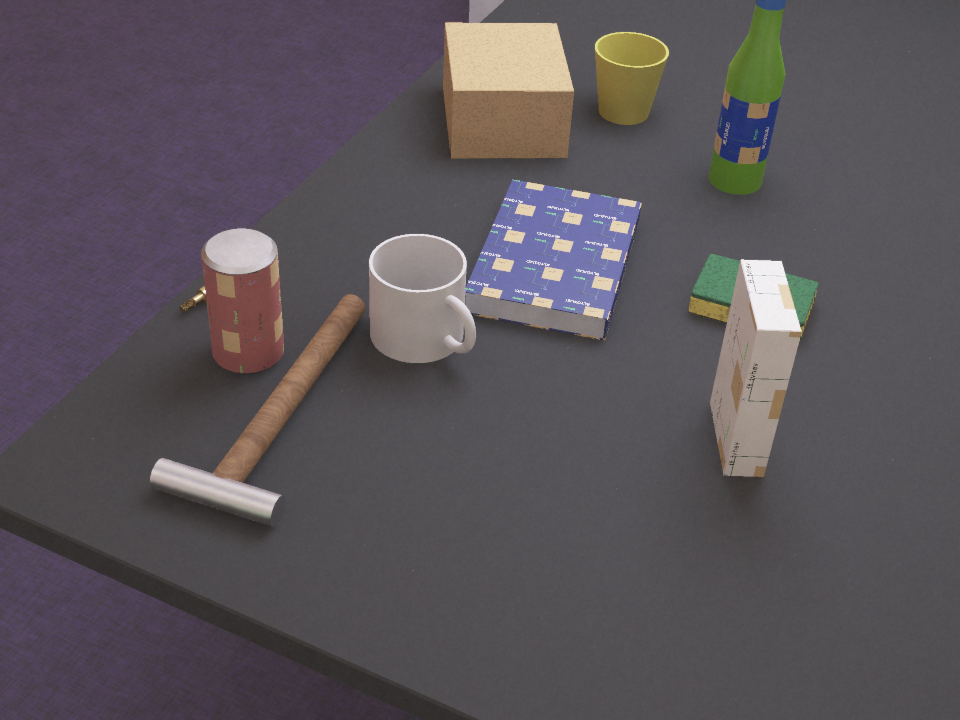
Compare the bottle at column 750, row 104 with the can at column 243, row 300: which one is closer to the camera?
=> It looks like the can is nearer.
Estimate the distance between the camera and the bolt at column 194, row 300. Measure in cm.
=> Roughly 129cm from the viewpoint.
Give me the direct distance from the can at column 243, row 300 to the bolt at column 194, row 300. Measure in cm.
=> Just about 14cm.
